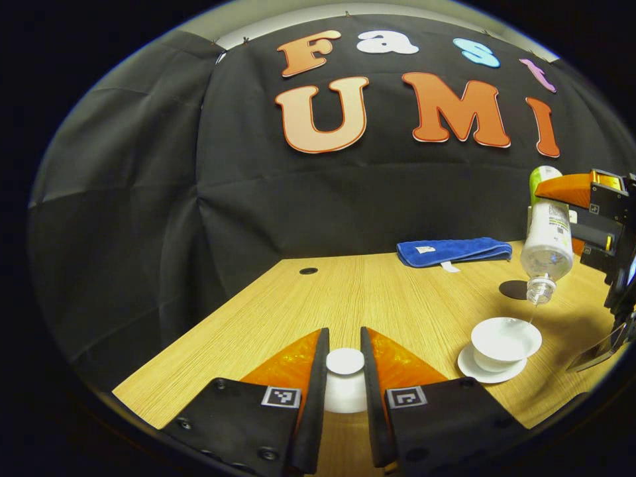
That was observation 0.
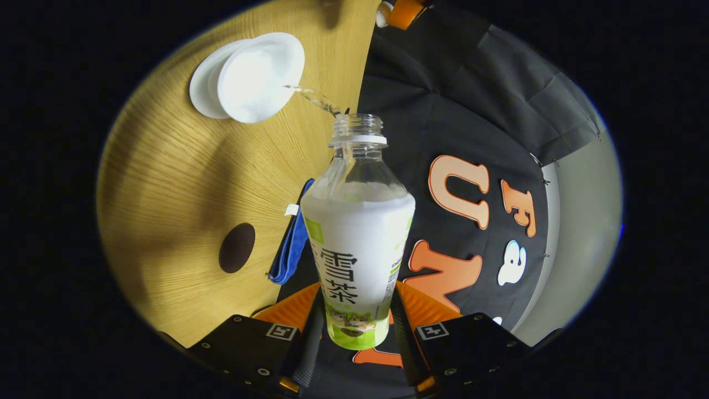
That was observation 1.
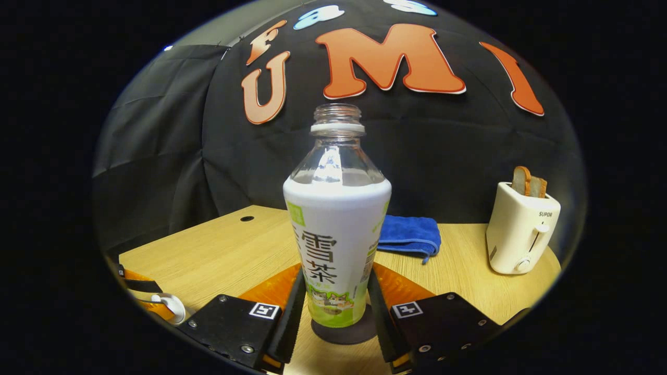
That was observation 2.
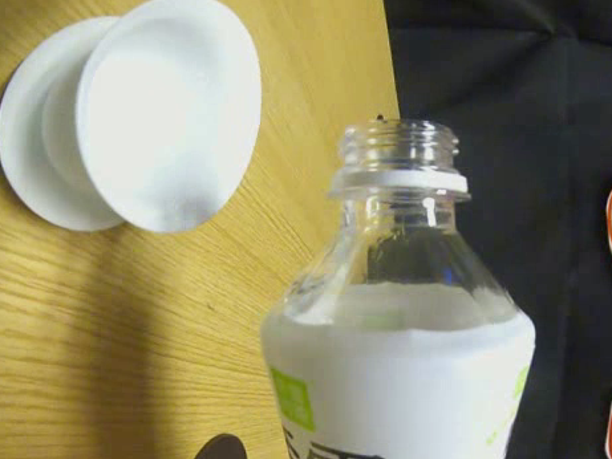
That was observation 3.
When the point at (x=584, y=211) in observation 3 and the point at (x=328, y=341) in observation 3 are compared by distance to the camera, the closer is the point at (x=328, y=341) in observation 3.
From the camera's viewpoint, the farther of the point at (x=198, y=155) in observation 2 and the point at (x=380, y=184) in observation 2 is the point at (x=198, y=155) in observation 2.
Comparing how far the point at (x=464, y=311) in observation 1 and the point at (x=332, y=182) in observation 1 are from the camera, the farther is the point at (x=464, y=311) in observation 1.
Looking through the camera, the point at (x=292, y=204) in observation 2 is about 7.4 cm away.
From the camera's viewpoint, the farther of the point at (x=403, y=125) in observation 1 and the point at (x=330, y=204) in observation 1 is the point at (x=403, y=125) in observation 1.
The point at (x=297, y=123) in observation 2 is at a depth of 44.0 cm.
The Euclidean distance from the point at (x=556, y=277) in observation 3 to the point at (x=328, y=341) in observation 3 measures 55.2 cm.
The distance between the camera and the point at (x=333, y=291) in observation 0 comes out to 46.3 cm.
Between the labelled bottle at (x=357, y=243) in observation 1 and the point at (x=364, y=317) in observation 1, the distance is 7.1 cm.
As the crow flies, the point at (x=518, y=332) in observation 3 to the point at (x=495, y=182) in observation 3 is 61.3 cm.
